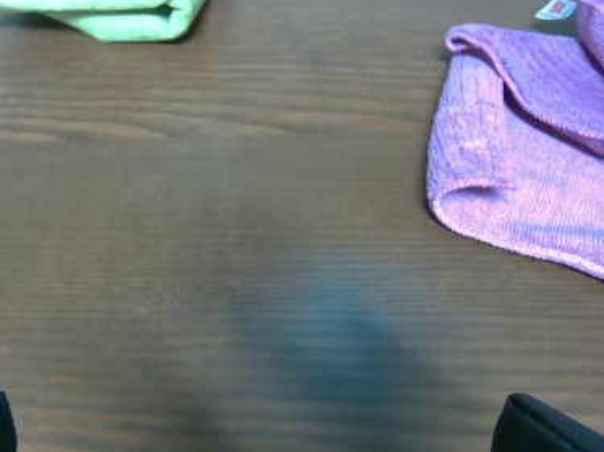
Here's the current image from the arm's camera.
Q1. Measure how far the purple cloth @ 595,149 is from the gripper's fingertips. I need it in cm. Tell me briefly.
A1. The distance from the fingertips to the purple cloth @ 595,149 is 28.3cm.

